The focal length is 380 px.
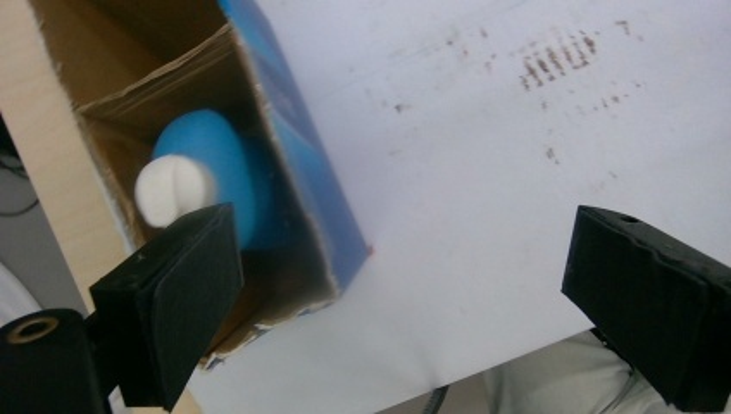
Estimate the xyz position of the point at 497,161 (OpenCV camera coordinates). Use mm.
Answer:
(120, -42, 342)

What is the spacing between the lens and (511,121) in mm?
340

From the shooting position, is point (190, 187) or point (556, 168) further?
point (556, 168)

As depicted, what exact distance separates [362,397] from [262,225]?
234 millimetres

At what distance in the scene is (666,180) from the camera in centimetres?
33.2

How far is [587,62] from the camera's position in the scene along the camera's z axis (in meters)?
0.335

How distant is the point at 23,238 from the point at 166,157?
1.324 meters

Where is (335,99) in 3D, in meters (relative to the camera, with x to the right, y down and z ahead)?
(-0.029, -0.102, 0.352)

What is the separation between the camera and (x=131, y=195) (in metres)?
0.208

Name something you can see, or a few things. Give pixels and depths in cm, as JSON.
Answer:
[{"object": "box", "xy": [297, 173], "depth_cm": 19.4}, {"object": "white cap", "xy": [174, 190], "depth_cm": 15.8}]

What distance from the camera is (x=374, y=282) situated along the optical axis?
353mm

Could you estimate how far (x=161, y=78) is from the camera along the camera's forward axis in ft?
0.668

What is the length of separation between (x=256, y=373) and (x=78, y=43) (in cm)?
30.4

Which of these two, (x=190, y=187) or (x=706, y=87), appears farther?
(x=706, y=87)

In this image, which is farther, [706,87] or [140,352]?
[706,87]

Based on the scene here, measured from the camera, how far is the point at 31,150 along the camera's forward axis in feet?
1.305

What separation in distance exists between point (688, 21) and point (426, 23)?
0.751 feet

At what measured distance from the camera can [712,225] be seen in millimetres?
330
